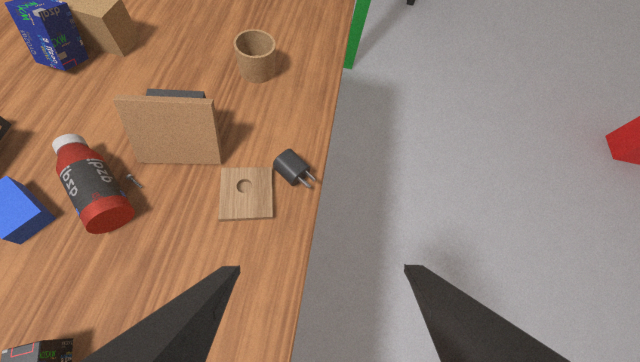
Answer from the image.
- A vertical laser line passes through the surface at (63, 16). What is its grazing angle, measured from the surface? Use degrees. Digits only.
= 0
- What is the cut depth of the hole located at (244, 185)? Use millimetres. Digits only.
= 8
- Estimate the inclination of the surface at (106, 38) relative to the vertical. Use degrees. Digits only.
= 0
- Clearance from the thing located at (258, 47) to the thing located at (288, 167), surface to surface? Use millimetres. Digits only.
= 133
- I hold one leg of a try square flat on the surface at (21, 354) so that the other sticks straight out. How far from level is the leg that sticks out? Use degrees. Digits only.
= 90
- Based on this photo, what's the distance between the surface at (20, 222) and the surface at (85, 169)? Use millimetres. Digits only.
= 78
